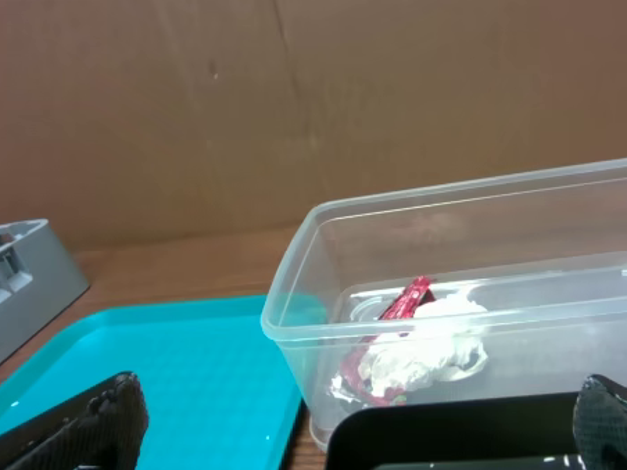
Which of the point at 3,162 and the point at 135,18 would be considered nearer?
the point at 135,18

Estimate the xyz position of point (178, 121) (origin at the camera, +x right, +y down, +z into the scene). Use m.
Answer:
(-0.183, -0.156, 0.634)

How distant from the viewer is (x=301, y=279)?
0.35 meters

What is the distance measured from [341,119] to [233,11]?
182 mm

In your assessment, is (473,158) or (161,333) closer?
(161,333)

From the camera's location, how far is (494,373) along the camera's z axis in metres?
0.25

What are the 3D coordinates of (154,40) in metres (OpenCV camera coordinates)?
(-0.199, -0.246, 0.589)

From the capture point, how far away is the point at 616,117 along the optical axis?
0.51m

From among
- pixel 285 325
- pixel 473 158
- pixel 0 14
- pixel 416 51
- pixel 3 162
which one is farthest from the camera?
pixel 3 162

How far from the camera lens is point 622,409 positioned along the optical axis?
0.07 meters

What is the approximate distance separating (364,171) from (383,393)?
38.8 cm

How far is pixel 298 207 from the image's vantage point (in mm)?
659

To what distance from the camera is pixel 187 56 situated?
58.8 cm

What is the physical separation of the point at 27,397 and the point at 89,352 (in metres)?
0.06

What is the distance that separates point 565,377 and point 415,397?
0.09m

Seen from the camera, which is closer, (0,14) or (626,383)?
(626,383)

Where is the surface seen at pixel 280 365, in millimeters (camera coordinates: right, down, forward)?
(-27, 112, 393)

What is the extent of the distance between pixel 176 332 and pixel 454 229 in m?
0.30

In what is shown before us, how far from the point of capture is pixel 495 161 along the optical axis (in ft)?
1.86

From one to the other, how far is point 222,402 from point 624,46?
56.1 cm

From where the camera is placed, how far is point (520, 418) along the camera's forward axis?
0.817ft

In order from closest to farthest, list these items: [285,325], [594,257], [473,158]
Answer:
[285,325] → [594,257] → [473,158]

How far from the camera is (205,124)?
62.7cm
